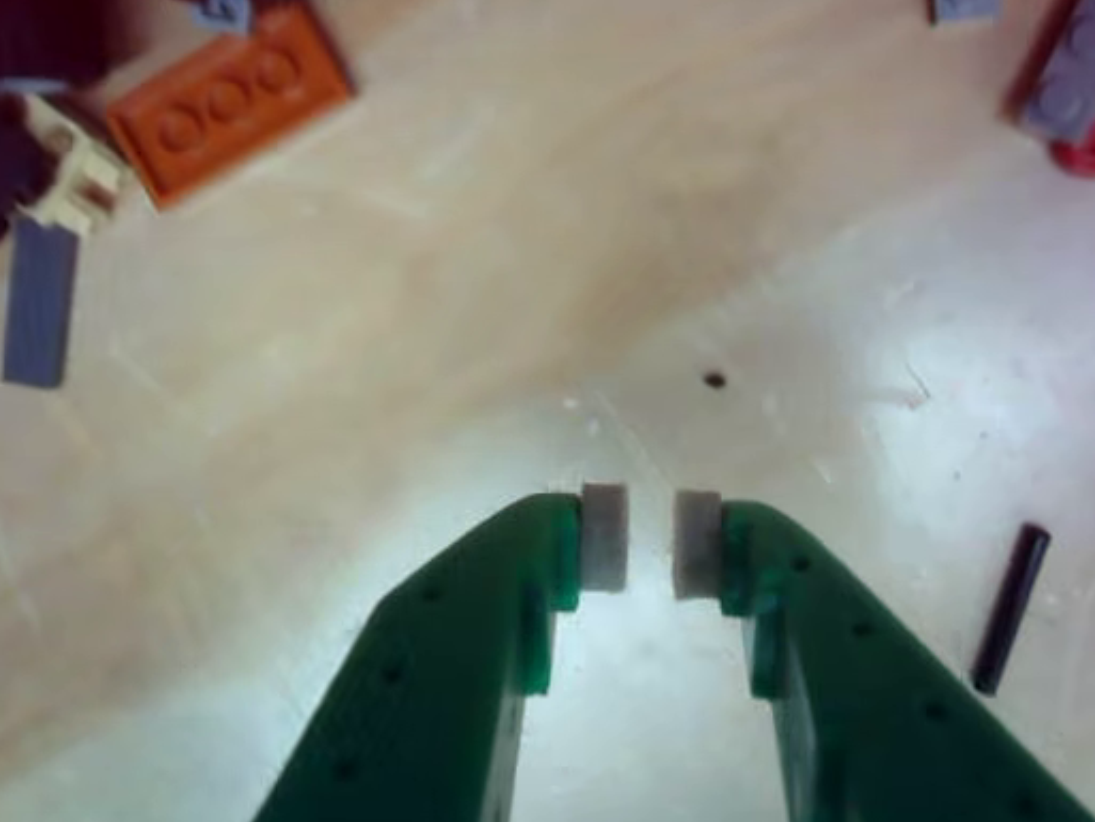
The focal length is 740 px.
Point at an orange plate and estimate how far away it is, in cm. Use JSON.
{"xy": [233, 101], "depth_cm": 18.6}
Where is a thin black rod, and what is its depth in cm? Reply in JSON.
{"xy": [1010, 607], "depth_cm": 18.2}
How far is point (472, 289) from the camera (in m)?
0.187
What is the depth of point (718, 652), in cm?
18.7
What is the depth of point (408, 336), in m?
0.190
